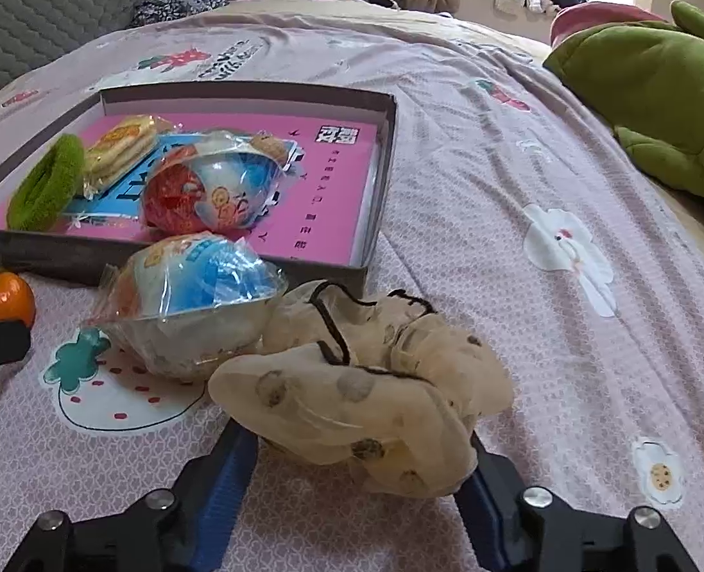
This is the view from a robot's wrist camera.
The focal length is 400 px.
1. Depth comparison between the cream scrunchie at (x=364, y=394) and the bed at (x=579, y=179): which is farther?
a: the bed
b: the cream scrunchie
a: the bed
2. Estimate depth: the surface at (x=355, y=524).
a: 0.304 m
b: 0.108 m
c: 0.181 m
b: 0.108 m
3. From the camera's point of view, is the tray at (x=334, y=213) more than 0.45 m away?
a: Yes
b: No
b: No
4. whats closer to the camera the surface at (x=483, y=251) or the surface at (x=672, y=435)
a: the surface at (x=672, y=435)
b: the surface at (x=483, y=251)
a: the surface at (x=672, y=435)
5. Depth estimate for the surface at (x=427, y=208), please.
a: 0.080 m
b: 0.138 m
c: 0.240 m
c: 0.240 m
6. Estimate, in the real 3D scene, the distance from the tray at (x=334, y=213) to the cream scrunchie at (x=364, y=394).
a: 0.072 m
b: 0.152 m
b: 0.152 m
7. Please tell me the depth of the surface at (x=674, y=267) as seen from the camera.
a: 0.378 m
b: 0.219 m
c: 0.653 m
b: 0.219 m
